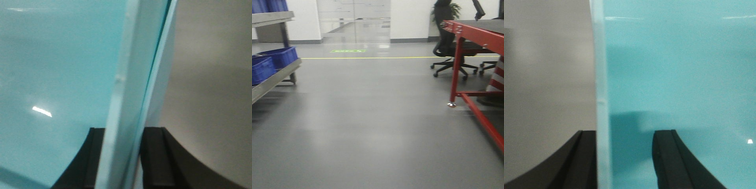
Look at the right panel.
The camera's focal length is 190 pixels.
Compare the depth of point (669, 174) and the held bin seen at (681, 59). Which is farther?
the held bin seen at (681, 59)
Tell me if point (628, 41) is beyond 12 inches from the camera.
nope
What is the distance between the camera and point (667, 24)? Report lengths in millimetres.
168 millimetres
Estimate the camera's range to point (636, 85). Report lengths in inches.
6.4 inches
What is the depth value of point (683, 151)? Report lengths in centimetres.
8.8 centimetres
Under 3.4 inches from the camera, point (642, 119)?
nope
